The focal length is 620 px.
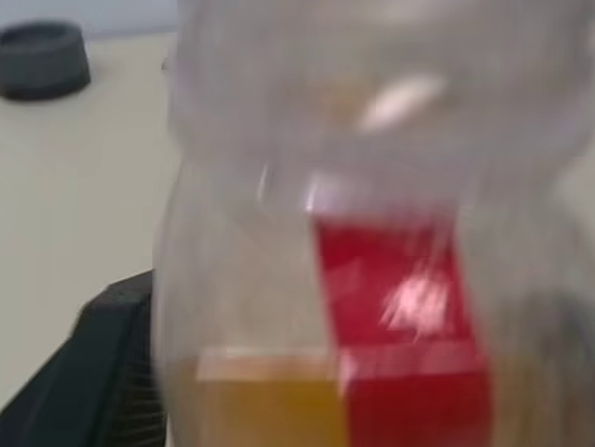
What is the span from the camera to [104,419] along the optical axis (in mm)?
61

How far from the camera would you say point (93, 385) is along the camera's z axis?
64 millimetres

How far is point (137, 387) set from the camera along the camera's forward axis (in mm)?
68

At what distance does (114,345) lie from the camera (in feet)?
0.228

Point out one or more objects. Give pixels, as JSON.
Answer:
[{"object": "bottle", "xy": [384, 311]}]

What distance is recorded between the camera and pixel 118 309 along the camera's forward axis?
75 mm

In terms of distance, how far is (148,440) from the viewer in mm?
70

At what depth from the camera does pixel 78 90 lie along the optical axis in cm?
40.8
